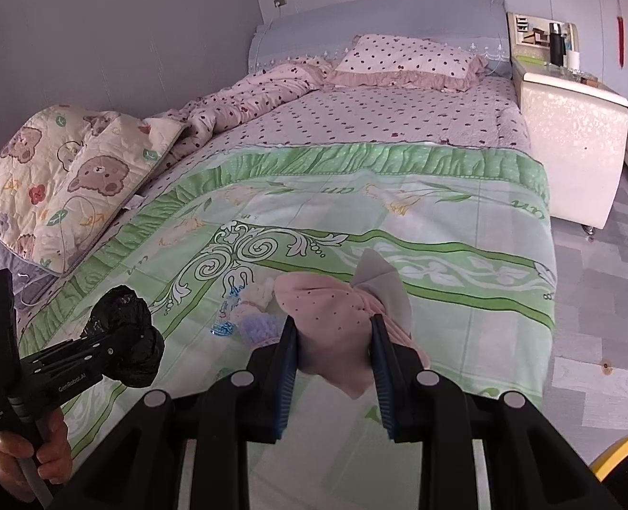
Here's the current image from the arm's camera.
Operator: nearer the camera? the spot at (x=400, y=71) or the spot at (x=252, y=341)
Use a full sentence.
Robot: In this photo, of the spot at (x=400, y=71) and the spot at (x=252, y=341), the one closer to the camera is the spot at (x=252, y=341).
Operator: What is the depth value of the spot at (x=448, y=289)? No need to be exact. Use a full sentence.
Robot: The camera is separated from the spot at (x=448, y=289) by 31cm.
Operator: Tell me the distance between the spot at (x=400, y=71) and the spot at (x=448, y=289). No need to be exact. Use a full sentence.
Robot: The spot at (x=448, y=289) lies at a distance from the spot at (x=400, y=71) of about 134cm.
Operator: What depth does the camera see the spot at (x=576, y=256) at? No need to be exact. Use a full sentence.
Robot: The spot at (x=576, y=256) appears at a camera distance of 78cm.
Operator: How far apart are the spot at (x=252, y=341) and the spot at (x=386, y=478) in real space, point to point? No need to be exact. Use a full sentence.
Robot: The distance of the spot at (x=252, y=341) from the spot at (x=386, y=478) is about 19cm.
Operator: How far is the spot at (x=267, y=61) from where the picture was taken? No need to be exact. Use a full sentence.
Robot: The spot at (x=267, y=61) appears at a camera distance of 195cm.
